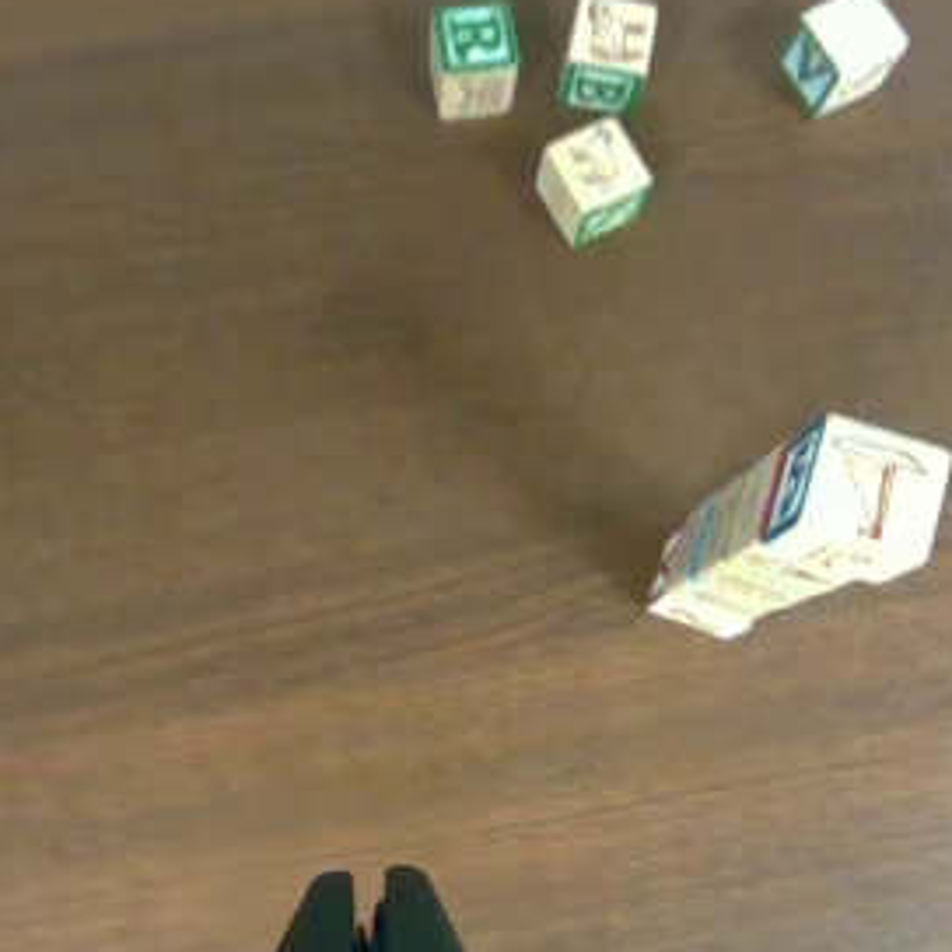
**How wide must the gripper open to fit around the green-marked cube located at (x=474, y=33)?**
approx. 0.033 m

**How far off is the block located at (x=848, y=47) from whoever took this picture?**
approx. 0.427 m

